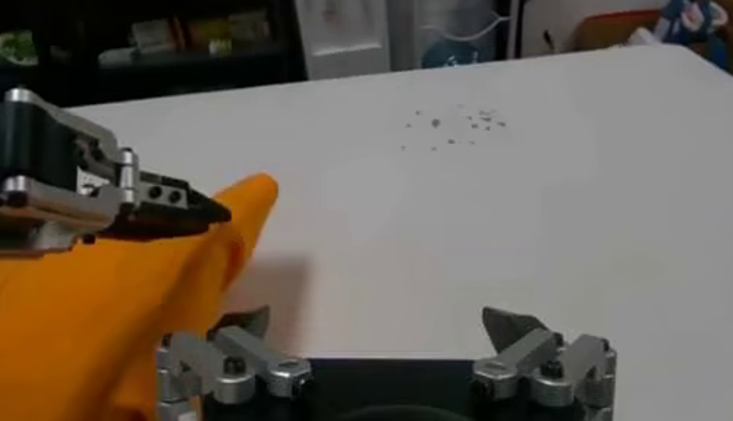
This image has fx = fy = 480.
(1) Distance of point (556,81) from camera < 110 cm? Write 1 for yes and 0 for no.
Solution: 1
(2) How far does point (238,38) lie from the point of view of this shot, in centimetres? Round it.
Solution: It's about 181 cm away.
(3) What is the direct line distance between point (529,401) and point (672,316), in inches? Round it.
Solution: I get 8 in.
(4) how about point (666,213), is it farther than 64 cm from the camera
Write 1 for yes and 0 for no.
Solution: 0
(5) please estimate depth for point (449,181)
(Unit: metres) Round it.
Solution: About 0.43 m from the camera.
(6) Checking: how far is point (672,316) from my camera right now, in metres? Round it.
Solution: 0.30 m or so.
